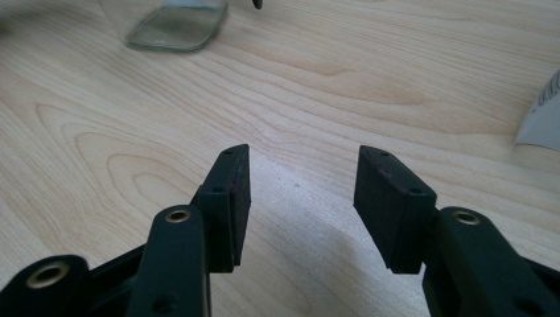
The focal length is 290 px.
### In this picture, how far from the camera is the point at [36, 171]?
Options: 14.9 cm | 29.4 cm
14.9 cm

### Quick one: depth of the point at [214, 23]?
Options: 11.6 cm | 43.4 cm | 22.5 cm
22.5 cm

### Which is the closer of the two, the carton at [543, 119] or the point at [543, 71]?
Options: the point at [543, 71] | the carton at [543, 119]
the carton at [543, 119]

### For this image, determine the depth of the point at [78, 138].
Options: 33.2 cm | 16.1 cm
16.1 cm

